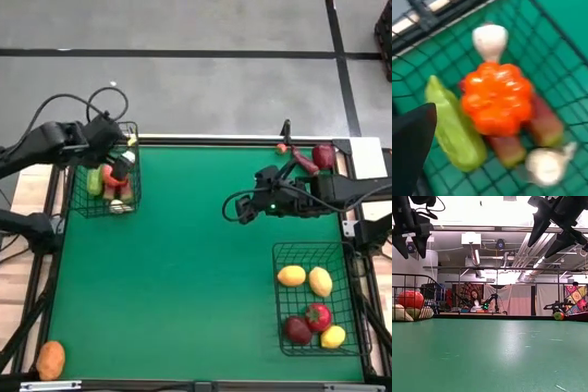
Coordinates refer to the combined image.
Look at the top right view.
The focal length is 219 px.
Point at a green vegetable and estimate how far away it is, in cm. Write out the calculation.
Pixel: (453, 124)
Edges: (426, 84), (476, 168)
Apparent size = √((476 - 426)² + (168 - 84)²) = 98 px
Real size ≈ 12.6 cm
Distance = focal length × real size / apparent size = 219 × 12.6 / 98 = 28.2 cm
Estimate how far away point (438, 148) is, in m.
0.31
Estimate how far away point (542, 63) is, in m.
0.31
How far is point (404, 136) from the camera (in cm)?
7.8
